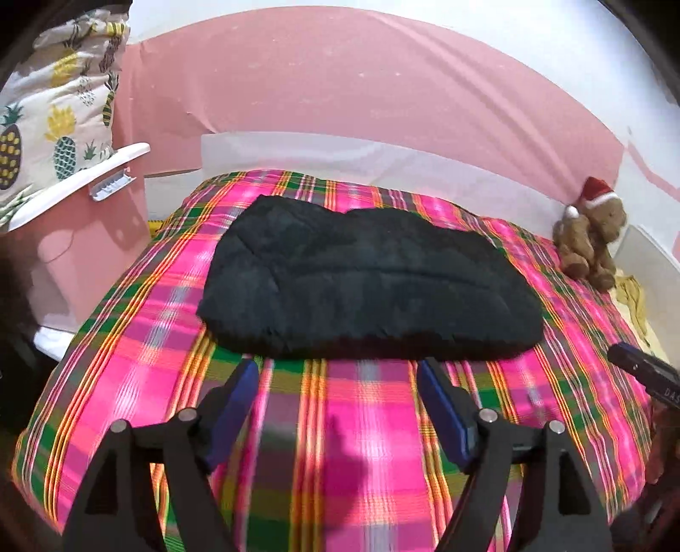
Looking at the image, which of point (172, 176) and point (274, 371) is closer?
point (274, 371)

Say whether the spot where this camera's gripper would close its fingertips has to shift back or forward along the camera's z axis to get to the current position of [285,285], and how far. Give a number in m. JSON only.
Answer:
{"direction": "forward", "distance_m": 0.144}

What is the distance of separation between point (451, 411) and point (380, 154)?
805 millimetres

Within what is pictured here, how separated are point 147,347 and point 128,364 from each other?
1.42 inches

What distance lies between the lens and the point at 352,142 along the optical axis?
706 millimetres

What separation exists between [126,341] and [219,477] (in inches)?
8.37

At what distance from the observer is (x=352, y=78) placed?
22.48 inches

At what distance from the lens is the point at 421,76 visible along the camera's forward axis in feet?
1.788

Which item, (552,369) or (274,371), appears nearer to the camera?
(274,371)

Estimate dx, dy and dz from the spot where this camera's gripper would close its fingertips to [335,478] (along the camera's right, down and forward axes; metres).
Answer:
(0.000, 0.140, 0.068)

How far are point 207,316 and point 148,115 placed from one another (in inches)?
36.39

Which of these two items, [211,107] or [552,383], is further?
[211,107]

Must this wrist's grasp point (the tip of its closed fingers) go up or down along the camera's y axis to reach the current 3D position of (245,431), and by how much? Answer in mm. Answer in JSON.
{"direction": "down", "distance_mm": 101}

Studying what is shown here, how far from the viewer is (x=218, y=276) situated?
27.7cm

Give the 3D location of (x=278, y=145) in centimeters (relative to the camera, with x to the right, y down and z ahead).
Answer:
(-18.0, -45.8, 71.4)

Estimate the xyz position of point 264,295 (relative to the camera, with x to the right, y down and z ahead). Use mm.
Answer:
(-75, 4, 265)

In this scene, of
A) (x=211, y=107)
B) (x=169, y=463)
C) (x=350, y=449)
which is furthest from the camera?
(x=211, y=107)

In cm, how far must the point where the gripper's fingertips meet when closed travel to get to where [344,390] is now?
16.9

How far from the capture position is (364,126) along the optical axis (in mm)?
672

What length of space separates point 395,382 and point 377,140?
27.56 inches

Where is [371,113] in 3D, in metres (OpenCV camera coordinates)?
(0.104, -0.532, 0.642)

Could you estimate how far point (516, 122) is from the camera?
0.581 meters

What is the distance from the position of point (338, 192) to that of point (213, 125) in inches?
19.10

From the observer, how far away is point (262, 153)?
0.728 metres

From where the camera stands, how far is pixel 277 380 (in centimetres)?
27.3

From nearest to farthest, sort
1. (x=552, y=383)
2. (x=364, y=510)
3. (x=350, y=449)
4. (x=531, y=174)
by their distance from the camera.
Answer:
(x=364, y=510)
(x=350, y=449)
(x=552, y=383)
(x=531, y=174)

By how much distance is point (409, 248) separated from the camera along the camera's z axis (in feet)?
1.048
